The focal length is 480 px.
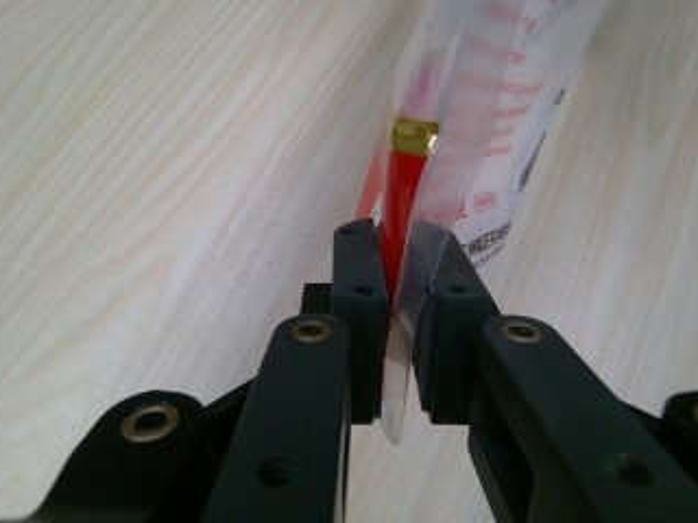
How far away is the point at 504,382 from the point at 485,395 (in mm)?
12

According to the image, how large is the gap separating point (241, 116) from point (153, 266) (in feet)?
0.288

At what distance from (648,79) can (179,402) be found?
0.287 metres

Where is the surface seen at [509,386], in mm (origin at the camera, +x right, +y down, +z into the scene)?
(22, 17, 65)

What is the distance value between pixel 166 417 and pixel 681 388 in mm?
194

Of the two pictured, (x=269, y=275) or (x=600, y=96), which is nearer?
(x=269, y=275)

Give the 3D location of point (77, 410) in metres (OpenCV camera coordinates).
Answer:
(-0.100, 0.055, 0.176)

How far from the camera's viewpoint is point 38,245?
0.206 meters

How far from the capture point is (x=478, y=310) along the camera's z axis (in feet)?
0.265

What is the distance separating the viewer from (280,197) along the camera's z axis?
0.712 feet

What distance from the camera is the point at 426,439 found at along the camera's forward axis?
172 mm

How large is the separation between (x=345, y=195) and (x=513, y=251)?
3.10 inches

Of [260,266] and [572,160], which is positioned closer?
[260,266]

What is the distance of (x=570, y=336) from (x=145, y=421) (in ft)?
0.563

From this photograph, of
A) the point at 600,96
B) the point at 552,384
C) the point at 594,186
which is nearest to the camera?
the point at 552,384

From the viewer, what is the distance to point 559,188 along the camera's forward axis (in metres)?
0.219

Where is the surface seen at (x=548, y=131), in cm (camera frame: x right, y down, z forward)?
(10.0, -6.5, 23.3)

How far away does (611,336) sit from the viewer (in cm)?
18.8

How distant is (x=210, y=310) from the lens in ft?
0.634

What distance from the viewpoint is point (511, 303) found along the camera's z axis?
19.4 cm

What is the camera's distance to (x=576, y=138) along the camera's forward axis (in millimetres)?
232

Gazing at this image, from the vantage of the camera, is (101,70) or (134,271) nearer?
(134,271)

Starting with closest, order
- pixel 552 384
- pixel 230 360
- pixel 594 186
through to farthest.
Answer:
1. pixel 552 384
2. pixel 230 360
3. pixel 594 186
